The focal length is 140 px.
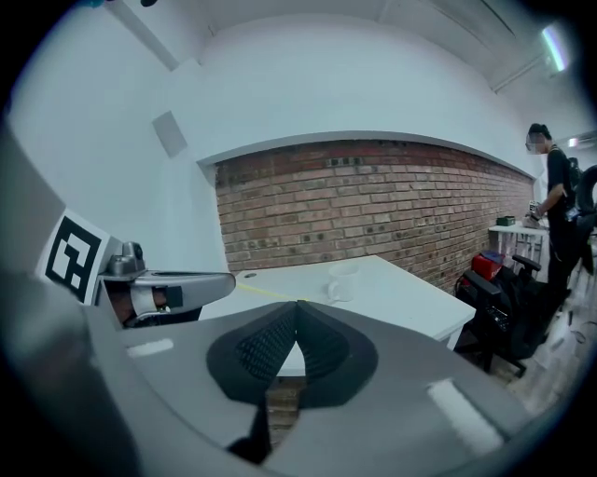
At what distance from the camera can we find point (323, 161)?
2.424 ft

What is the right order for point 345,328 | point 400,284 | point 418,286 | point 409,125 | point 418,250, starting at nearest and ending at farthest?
point 345,328 → point 418,286 → point 400,284 → point 409,125 → point 418,250

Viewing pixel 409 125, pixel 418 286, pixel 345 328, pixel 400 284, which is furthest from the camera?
pixel 409 125

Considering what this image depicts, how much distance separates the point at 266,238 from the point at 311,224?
266mm

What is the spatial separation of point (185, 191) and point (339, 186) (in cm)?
81.5

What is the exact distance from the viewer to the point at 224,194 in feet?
2.563

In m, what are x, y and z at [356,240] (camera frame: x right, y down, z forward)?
(0.333, 0.025, 0.767)

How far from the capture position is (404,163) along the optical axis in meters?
0.709

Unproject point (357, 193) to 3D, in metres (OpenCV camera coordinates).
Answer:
(0.337, -0.245, 0.745)

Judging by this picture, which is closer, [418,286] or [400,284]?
[418,286]

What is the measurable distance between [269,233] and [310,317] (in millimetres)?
728

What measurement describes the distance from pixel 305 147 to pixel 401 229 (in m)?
0.752

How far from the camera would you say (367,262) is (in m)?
0.677

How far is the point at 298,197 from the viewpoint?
76.4 centimetres

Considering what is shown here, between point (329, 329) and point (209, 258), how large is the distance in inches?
31.60

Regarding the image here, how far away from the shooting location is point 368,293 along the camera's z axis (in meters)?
0.402

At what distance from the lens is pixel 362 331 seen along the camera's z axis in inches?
2.45

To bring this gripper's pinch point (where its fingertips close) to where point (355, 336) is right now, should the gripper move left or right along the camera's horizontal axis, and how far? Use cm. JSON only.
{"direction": "right", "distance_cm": 3.6}

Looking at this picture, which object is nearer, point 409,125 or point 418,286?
point 418,286

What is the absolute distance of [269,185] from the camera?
76.6 centimetres

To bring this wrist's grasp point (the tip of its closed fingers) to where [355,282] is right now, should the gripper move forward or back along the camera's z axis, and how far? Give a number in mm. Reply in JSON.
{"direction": "forward", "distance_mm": 271}

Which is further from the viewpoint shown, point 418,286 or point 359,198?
point 359,198

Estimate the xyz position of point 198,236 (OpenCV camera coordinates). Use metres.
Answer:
(-0.512, -0.001, 0.635)

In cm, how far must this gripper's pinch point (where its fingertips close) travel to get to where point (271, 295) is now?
43.3

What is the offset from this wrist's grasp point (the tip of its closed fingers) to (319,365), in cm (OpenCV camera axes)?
(2.1, 3.3, -3.3)

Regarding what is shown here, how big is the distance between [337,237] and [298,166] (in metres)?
0.458

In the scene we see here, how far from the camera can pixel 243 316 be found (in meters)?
0.076
